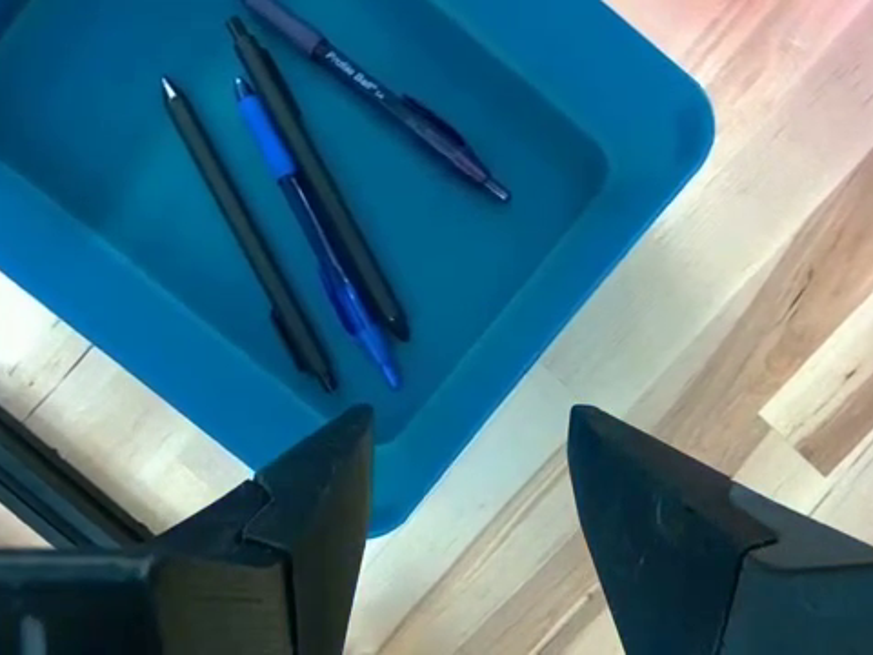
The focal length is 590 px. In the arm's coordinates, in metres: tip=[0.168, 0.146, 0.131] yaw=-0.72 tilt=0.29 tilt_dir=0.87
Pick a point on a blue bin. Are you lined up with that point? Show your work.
Blue bin: at (608, 201)
Going straight down, the gripper lands at: (454, 358)
Offset right in the image ≈ 0.064 m
Offset up in the image ≈ 0.067 m
Image right, in the arm's axes = (cos(yaw), sin(yaw)) = (cos(-0.72), sin(-0.72)) = (0.752, -0.659)
Image up, in the arm's axes = (-sin(yaw), cos(yaw)) = (0.659, 0.752)
Move = offset right × image right + offset up × image up = 0.064 × (0.752, -0.659) + 0.067 × (0.659, 0.752) = (0.092, 0.008) m
New position = tip + move = (0.168, 0.146) + (0.092, 0.008) = (0.260, 0.154) m
Length of the move = √(0.092² + 0.008²) = 0.092 m
Lined up (within 0.02 m)? 0.092 ≥ 0.02, so no
